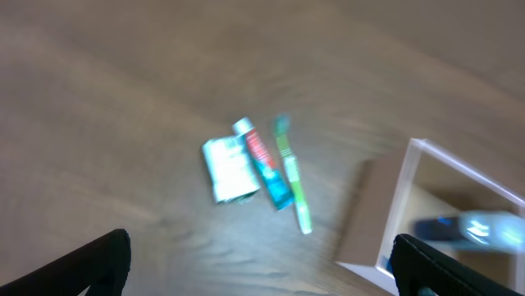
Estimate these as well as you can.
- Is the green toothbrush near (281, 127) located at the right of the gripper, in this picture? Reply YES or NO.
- YES
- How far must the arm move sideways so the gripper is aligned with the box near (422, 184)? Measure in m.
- Right by 0.268 meters
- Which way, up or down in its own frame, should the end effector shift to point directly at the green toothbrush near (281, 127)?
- Down
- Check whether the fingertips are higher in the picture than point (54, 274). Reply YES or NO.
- YES
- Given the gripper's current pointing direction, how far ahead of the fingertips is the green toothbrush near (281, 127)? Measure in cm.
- 34.1 centimeters
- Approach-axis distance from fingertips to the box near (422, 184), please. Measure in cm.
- 30.4 centimeters
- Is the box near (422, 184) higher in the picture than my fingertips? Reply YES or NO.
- YES
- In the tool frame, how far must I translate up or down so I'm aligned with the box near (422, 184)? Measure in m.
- Down by 0.178 meters
